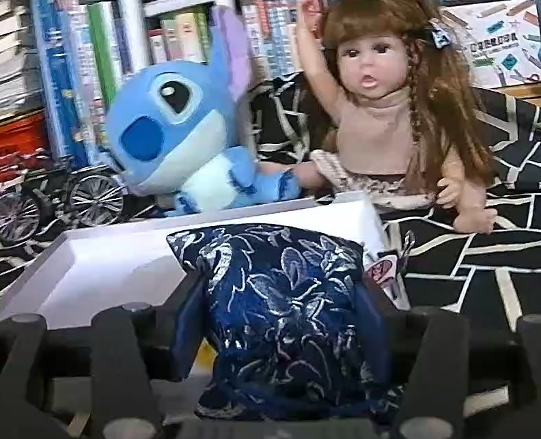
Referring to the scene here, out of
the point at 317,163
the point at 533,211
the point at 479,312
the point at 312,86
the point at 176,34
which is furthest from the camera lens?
the point at 176,34

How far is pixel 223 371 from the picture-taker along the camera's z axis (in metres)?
0.14

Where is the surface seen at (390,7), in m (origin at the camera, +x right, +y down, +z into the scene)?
(0.105, -0.184, 0.410)

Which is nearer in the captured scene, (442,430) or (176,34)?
(442,430)

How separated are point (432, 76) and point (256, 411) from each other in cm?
37.7

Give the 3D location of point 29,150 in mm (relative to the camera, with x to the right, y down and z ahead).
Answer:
(-308, -82, 593)

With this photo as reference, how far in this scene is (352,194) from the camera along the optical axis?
466 mm

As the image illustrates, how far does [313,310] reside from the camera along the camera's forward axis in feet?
0.47

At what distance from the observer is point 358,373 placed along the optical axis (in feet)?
0.44

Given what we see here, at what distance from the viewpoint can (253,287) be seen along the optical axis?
0.481 ft

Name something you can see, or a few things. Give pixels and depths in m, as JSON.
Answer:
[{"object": "shallow white cardboard box", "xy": [95, 266], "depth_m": 0.475}]

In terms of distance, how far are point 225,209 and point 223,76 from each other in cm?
13.5

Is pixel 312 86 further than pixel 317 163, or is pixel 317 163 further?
pixel 317 163

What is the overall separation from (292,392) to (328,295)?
30mm

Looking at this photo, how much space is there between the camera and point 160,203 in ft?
1.99

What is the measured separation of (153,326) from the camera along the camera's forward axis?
11.0 cm

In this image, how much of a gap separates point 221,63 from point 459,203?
10.78 inches

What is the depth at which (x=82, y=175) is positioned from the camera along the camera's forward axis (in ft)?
1.91
